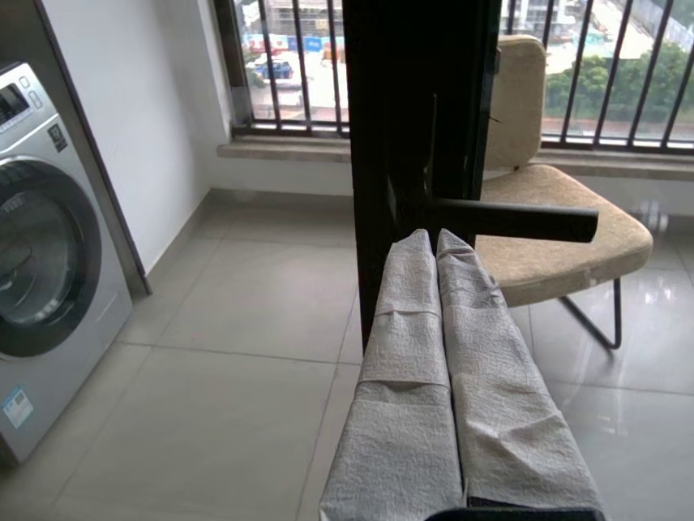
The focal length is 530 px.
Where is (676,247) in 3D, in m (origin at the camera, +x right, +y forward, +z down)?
(1.207, 1.858, -0.045)

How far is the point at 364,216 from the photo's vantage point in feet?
1.19

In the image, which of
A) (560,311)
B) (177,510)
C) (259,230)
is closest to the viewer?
(177,510)

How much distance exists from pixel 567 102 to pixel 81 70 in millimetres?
1557

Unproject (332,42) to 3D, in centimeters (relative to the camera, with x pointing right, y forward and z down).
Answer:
(-4.9, 192.6, -76.8)

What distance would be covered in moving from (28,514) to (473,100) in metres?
1.44

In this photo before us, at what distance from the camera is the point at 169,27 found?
190.4 cm

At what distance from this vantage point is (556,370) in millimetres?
1493

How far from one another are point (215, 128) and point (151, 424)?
1.16m

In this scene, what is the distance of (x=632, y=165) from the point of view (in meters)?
1.86

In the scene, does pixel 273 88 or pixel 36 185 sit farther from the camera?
pixel 273 88

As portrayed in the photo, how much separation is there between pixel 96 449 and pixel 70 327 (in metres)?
0.32

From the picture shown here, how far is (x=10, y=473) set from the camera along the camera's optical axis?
1336 mm

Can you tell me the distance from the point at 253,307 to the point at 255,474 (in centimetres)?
59.4

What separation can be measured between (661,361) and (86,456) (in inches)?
63.12

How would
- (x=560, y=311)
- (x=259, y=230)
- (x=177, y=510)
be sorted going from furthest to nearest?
(x=259, y=230), (x=560, y=311), (x=177, y=510)

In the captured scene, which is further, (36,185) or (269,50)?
(269,50)

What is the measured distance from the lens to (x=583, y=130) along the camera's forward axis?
193.7cm

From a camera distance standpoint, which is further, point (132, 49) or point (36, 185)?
point (132, 49)

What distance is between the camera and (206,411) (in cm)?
146.3

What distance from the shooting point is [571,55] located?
5.866 ft

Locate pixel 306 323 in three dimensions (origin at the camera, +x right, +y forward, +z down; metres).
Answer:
(-0.129, 1.691, 0.204)

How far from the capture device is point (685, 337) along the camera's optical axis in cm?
154.3
